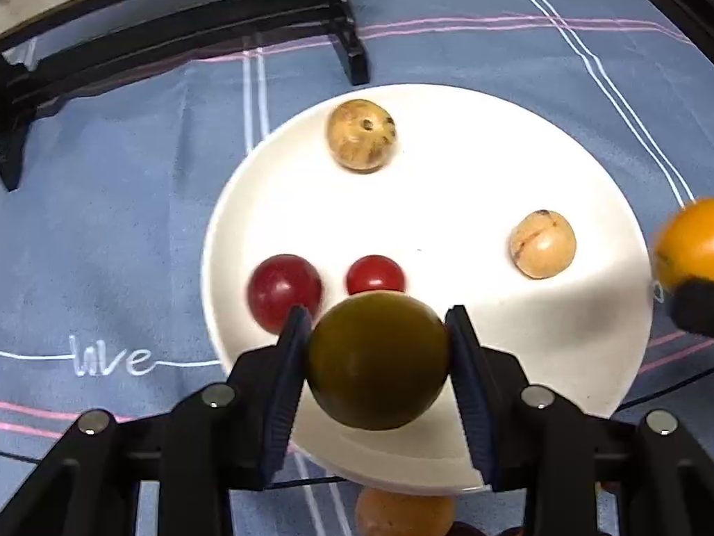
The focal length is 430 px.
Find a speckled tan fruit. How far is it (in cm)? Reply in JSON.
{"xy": [362, 133], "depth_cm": 26.3}
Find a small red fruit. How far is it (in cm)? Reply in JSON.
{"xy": [374, 274], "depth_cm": 21.2}
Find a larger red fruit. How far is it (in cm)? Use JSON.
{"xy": [284, 289], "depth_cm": 19.6}
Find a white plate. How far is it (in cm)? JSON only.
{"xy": [605, 197], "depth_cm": 24.8}
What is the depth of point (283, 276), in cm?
19.8
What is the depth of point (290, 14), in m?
0.350
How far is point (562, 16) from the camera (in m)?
0.393
